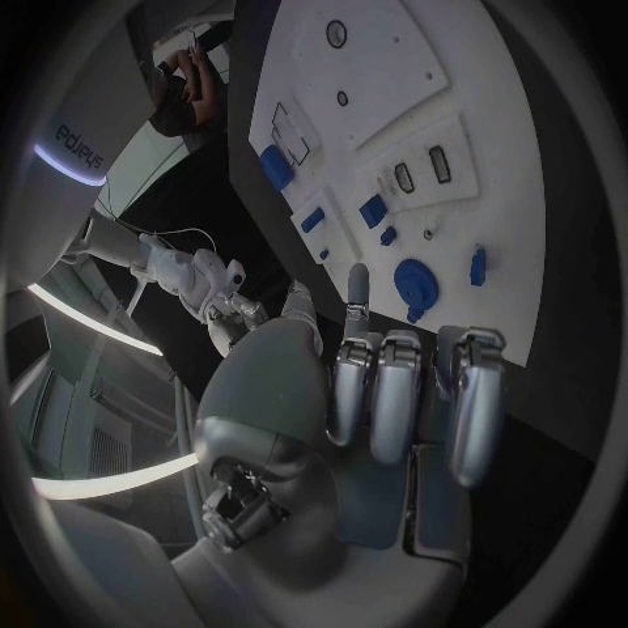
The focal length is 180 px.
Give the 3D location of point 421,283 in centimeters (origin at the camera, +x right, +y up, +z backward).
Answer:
(12.3, 3.2, -18.1)

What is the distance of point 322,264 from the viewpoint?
41.6cm

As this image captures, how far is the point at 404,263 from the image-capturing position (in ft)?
0.631

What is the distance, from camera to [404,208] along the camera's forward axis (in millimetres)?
145

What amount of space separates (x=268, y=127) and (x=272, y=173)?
6.5 cm

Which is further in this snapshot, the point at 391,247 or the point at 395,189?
the point at 391,247

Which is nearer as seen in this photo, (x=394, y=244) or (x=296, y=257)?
(x=394, y=244)

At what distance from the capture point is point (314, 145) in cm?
17.2

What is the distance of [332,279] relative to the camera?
1.342 feet

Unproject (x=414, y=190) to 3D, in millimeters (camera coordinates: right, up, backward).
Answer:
(85, 89, -124)

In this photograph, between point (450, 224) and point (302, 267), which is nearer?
point (450, 224)

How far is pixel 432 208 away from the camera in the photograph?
0.128 meters

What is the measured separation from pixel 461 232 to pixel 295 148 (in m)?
0.210

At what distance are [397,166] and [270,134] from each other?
223 mm

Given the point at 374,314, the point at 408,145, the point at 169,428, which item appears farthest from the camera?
the point at 169,428

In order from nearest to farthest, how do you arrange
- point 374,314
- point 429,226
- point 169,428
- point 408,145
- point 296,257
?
1. point 408,145
2. point 429,226
3. point 374,314
4. point 296,257
5. point 169,428

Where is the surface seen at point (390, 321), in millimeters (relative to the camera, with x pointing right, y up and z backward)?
(146, -6, -327)

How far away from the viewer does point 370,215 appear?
6.21 inches

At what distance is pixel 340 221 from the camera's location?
23.7cm

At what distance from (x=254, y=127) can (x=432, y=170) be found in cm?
30.7

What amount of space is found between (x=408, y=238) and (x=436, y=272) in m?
0.044

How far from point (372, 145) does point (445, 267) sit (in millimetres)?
123

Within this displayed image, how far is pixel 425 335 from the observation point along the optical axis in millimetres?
247
